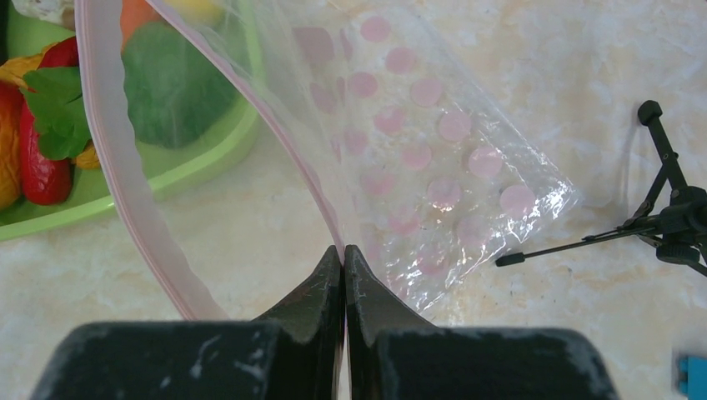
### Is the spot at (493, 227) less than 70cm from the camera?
Yep.

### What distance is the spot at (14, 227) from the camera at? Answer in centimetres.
22.0cm.

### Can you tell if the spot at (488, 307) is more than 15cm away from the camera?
Yep.

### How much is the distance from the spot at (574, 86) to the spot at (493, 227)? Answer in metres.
0.152m.

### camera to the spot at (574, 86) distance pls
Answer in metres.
0.324m.

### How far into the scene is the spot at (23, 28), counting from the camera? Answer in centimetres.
33.1cm.

